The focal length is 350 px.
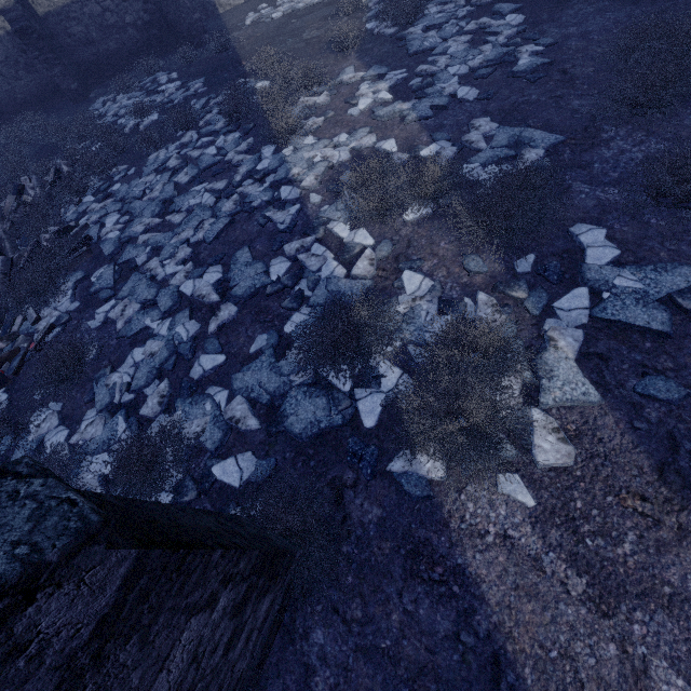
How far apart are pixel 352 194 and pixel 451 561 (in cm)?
488

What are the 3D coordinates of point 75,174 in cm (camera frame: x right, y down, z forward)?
(-709, -448, 905)

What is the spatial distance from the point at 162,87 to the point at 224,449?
1276 cm

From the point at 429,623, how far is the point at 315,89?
967 cm

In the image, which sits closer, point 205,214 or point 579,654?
point 579,654

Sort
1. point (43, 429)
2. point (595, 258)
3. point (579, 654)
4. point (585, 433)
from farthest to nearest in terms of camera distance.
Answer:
point (43, 429) > point (595, 258) > point (585, 433) > point (579, 654)

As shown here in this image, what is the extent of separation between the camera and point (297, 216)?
5.60m

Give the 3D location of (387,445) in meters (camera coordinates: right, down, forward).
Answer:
(0.40, 0.95, 3.29)

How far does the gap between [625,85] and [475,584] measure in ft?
21.0

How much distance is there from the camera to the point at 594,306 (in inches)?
135

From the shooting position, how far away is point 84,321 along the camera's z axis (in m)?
5.64

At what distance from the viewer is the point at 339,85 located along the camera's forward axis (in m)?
7.80

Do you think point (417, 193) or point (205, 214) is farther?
point (205, 214)

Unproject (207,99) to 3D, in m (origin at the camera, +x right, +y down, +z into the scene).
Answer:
(-3.75, -6.69, 9.41)

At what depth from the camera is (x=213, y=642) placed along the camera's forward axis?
196 centimetres

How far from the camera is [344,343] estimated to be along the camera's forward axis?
369cm

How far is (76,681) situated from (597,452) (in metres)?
3.41

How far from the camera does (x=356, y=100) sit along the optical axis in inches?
277

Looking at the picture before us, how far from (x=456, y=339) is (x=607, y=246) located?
1.98 meters

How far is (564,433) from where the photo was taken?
2941mm

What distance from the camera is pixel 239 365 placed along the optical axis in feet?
14.0

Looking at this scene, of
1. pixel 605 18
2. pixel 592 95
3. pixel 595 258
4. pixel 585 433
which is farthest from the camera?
pixel 605 18

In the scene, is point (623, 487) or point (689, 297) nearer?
point (623, 487)
